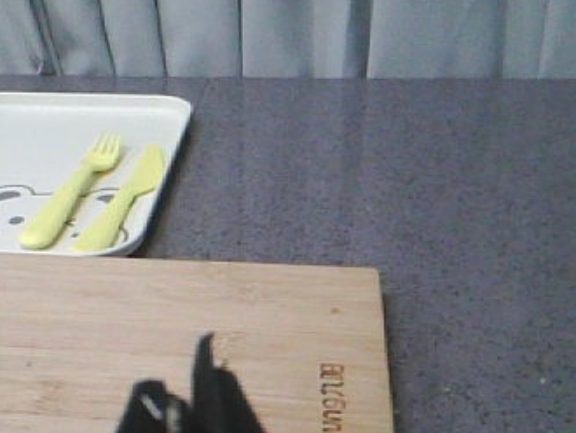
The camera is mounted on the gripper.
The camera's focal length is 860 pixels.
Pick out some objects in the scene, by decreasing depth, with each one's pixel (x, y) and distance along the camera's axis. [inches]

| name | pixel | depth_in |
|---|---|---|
| yellow fork | [105, 152] | 24.2 |
| yellow knife | [147, 173] | 22.9 |

